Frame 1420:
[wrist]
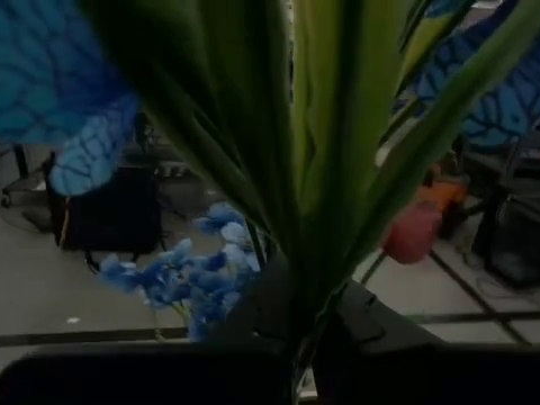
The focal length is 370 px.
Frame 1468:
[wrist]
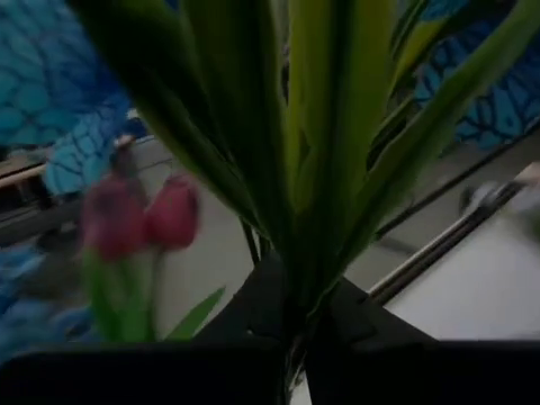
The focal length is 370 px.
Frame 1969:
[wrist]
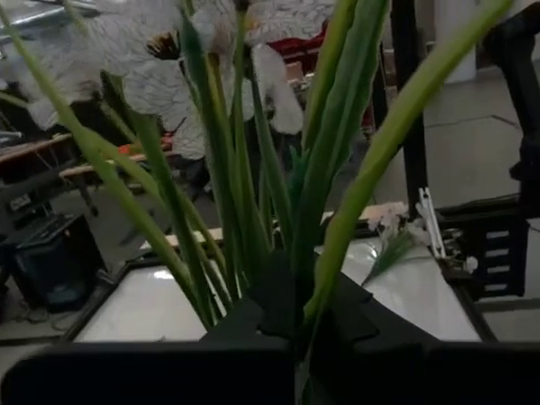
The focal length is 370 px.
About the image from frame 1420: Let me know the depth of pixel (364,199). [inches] Somewhere near 3.1 inches.
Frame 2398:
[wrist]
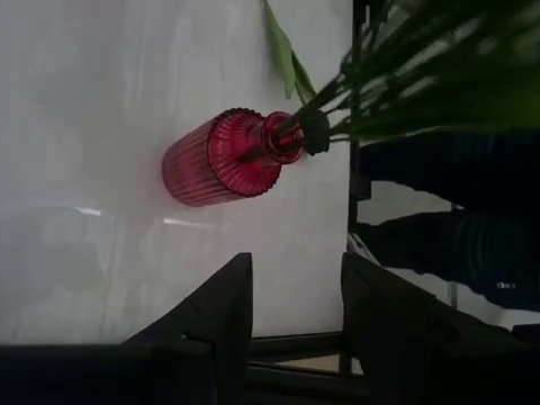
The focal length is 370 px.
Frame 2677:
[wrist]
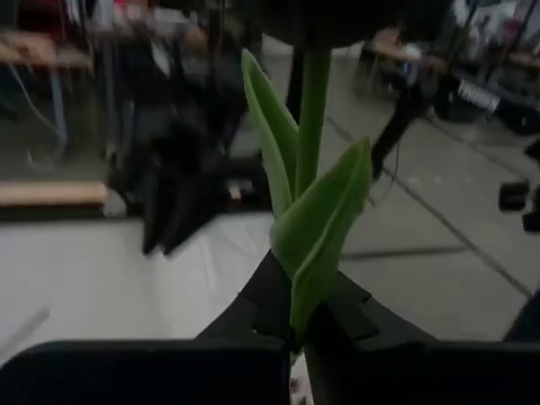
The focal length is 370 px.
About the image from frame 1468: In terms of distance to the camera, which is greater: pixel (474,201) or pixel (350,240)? Pixel (474,201) lies farther out.
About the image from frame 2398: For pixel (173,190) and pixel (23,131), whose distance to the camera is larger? I think pixel (173,190).
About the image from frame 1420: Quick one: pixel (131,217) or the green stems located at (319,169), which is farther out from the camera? Pixel (131,217).
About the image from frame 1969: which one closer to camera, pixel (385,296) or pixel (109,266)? Pretty sure it's pixel (385,296).
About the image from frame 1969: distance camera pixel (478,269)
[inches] About 32.7 inches.
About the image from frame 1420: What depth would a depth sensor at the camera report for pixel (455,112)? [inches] That's 3.1 inches.
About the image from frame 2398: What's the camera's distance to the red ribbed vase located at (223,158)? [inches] 8.9 inches, roughly.
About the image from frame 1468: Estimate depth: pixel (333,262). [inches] Looks like 3.2 inches.
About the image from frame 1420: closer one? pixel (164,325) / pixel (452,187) pixel (164,325)
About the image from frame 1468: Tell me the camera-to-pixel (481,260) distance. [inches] Maybe 23.0 inches.
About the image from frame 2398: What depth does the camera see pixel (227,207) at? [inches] It's about 13.1 inches away.
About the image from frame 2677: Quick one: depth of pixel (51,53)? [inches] Estimated at 96.0 inches.
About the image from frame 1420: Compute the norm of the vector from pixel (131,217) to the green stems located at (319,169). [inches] I'd say 85.9 inches.
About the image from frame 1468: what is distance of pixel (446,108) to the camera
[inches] 3.1 inches or so.
